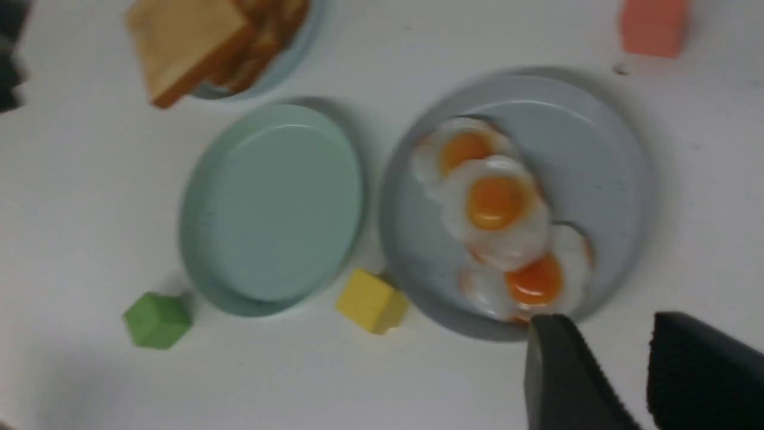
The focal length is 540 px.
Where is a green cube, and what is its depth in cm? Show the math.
Position in the image: (157, 320)
Edges: (136, 301), (176, 340)
Span in pixels = √((176 − 136)² + (340 − 301)²) = 56 px
Actual span ≈ 4.8 cm
Depth = focal length × actual span / span in pixels = 540 × 4.8 / 56 = 46.3 cm
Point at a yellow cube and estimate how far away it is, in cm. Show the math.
Position in the image: (372, 303)
Edges: (345, 287), (400, 321)
Span in pixels = √((400 − 345)² + (321 − 287)²) = 65 px
Actual span ≈ 4.6 cm
Depth = focal length × actual span / span in pixels = 540 × 4.6 / 65 = 38.2 cm
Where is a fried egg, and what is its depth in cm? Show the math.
Position in the image: (465, 139)
Edges: (413, 175), (497, 130)
Span in pixels = √((497 − 413)² + (175 − 130)²) = 95 px
Actual span ≈ 6.9 cm
Depth = focal length × actual span / span in pixels = 540 × 6.9 / 95 = 39.2 cm
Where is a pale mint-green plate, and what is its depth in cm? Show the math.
Position in the image: (271, 208)
Edges: (218, 307), (323, 114)
Span in pixels = √((323 − 218)² + (307 − 114)²) = 220 px
Actual span ≈ 18.2 cm
Depth = focal length × actual span / span in pixels = 540 × 18.2 / 220 = 44.7 cm
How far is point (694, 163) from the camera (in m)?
0.34
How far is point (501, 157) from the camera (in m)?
0.38
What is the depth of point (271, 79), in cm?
50.2
